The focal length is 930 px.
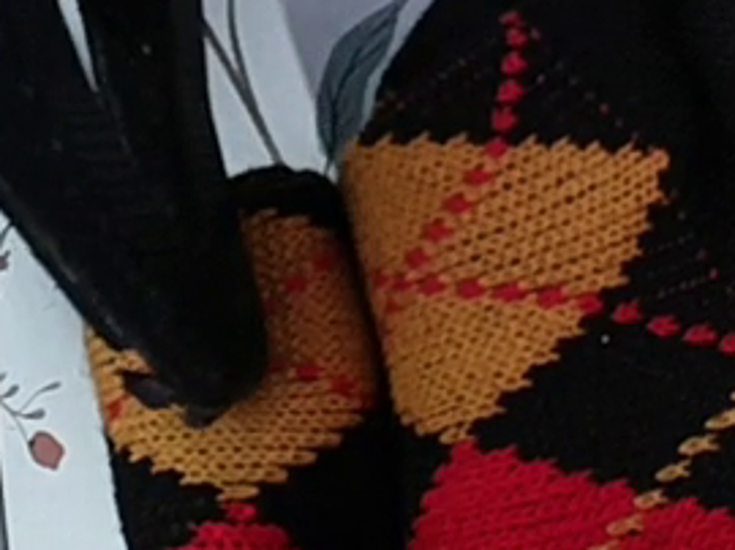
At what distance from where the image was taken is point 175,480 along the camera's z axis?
0.088 m

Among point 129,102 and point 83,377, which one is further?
point 83,377

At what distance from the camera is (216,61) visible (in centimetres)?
14.6

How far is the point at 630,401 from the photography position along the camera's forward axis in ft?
0.276

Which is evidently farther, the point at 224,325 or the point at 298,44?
the point at 298,44

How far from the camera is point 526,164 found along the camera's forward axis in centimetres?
8.9

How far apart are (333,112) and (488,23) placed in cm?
4.2

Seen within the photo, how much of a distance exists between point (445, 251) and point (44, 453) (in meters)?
0.086

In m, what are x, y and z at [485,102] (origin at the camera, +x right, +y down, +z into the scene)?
(0.012, -0.017, 0.091)

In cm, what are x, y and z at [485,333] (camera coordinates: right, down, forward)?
(1.1, 0.6, 8.8)

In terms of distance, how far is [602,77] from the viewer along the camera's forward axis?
0.090 metres

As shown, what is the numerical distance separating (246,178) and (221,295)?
2.0cm

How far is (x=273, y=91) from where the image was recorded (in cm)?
13.8

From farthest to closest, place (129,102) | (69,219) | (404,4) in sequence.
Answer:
(404,4) > (129,102) > (69,219)

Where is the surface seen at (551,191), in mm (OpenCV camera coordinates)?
(18, -8, 88)

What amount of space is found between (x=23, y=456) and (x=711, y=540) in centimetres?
11.0

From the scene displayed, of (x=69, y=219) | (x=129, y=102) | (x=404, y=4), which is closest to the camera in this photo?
(x=69, y=219)

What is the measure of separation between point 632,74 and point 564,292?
23mm

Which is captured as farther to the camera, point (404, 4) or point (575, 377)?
point (404, 4)

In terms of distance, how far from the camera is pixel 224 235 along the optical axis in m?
0.095

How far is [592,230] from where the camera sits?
87 millimetres

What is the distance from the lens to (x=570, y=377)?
0.086 meters
